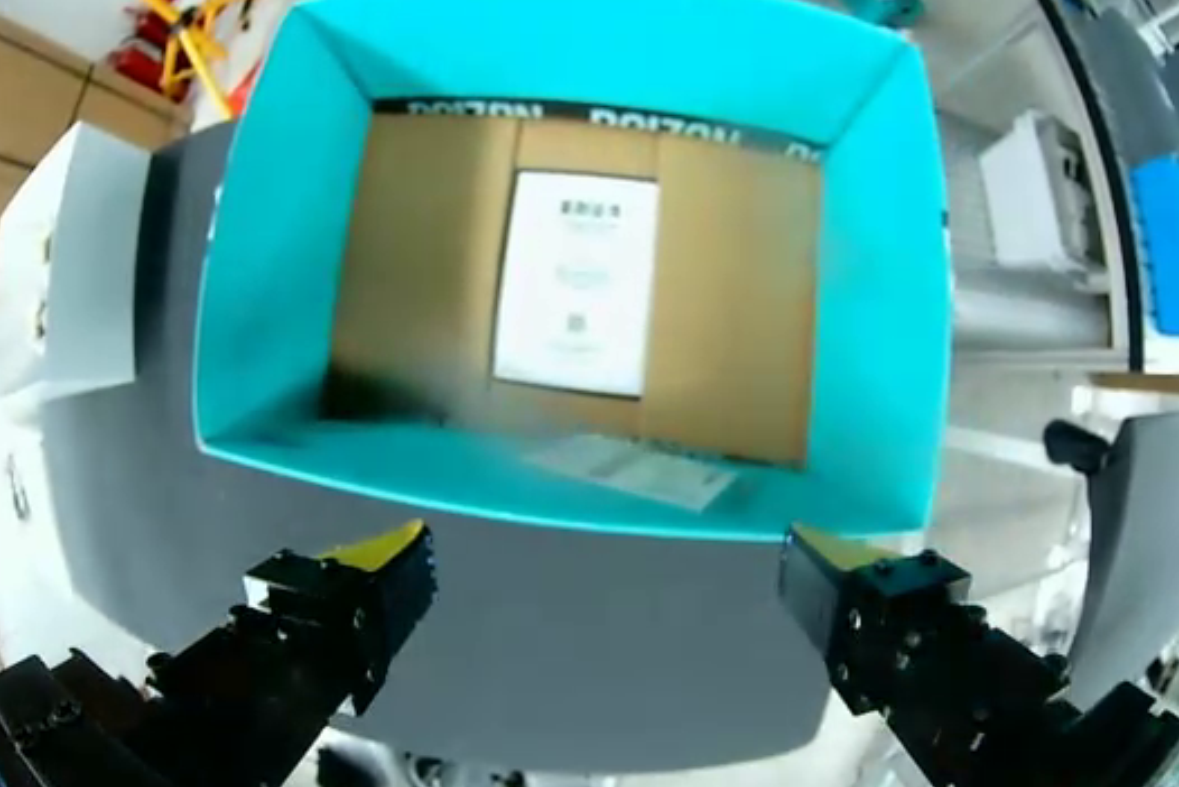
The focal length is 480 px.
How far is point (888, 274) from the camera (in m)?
0.250
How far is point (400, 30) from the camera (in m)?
0.235
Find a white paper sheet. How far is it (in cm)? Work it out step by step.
Position in the image: (577, 281)
Opposite edges: (565, 391), (586, 174)
Span in the image = sqrt((586 - 565)**2 + (391 - 174)**2) = 218 px
Actual span ~ 16.4 cm
Depth = focal length * actual span / span in the image = 480 * 16.4 / 218 = 36.1 cm
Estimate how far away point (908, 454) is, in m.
0.216
